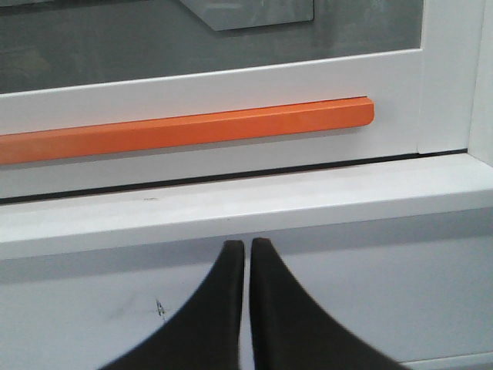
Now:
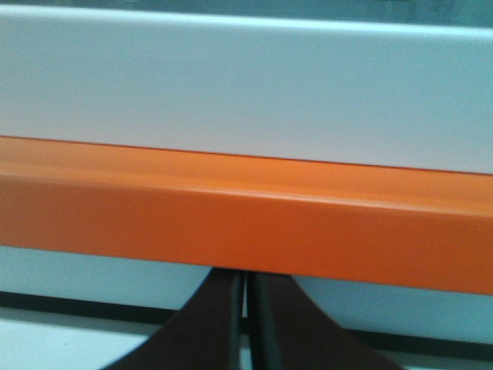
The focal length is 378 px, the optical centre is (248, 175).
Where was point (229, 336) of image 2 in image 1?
on the gripper
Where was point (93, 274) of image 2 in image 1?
[146, 168]
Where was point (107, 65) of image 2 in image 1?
[148, 91]
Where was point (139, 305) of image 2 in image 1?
[165, 178]
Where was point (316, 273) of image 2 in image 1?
[217, 137]
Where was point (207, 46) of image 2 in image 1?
[177, 82]
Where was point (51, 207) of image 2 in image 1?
[142, 132]
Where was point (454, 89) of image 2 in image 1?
[245, 83]
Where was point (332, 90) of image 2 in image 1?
[214, 88]
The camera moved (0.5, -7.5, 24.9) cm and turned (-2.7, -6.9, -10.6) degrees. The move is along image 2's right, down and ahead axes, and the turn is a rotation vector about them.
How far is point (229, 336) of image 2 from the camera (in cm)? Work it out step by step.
Match in image 1: it moves with the camera, so can't triangulate
Estimated depth ≈ 6.7 cm
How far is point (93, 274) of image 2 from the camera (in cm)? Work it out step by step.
Match in image 1: (146, 168)
Lens distortion: small
Without the rotation = (146, 168) rotated by (2.7, 6.9, 10.6) degrees = (198, 136)
Shift in y = 136 − 274 = -138 px
Pixels from centre = 136 − 175 = -39 px
Depth = (focal length × move down − pixels from centre × move ahead) ÷ shift = (378 × (-7.5) − (-39) × 24.9) ÷ (-138) = (-2835 − (-971.1)) ÷ (-138) = -1863.9 ÷ (-138) = 13.5 cm
